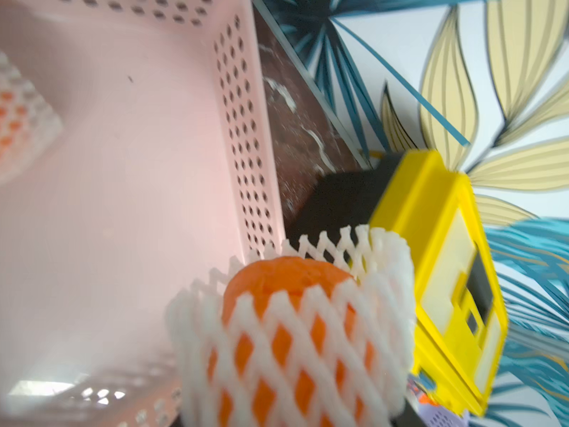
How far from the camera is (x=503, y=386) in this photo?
2.045 ft

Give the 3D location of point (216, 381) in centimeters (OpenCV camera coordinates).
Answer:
(-1.9, 4.4, 6.8)

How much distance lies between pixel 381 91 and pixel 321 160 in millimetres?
112

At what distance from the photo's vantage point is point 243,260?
0.941 feet

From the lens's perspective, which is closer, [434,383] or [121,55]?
[121,55]

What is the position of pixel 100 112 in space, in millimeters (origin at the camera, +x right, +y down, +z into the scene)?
(-150, -77, 202)

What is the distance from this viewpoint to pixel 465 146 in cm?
29.9

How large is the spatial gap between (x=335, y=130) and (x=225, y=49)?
0.195 metres

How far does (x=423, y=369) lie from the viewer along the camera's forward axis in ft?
0.811

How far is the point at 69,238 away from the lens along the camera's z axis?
0.200m

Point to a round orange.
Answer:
(280, 275)

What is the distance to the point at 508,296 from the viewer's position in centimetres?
55.2

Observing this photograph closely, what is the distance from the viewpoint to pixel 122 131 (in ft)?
0.693

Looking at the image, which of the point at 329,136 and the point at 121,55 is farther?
the point at 329,136

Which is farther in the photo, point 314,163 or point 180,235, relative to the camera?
point 314,163

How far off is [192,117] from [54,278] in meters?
0.169

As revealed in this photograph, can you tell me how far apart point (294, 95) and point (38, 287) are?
306mm

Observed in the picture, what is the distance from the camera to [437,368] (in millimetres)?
213
